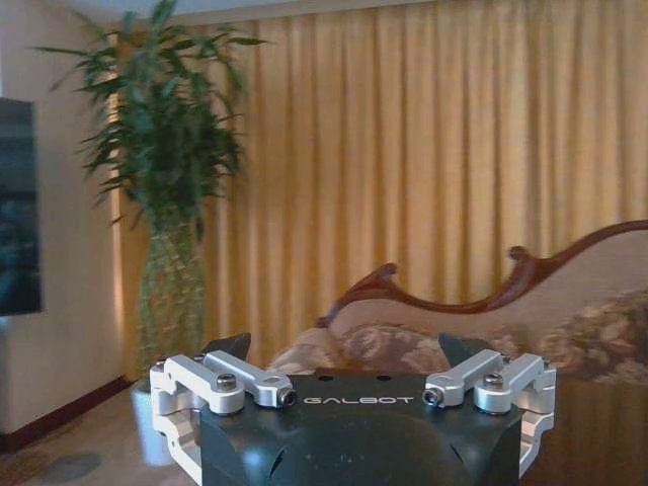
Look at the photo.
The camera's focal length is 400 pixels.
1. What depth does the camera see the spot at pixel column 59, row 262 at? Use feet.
about 7.2 ft
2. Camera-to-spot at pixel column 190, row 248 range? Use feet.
about 6.3 ft
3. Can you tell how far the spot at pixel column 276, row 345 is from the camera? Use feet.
about 8.2 ft
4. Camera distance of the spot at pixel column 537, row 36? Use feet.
about 7.2 ft
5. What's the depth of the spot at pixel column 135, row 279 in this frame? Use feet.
about 8.4 ft
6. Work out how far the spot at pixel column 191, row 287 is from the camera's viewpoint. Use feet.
about 6.5 ft
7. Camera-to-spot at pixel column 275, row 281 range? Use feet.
about 8.2 ft
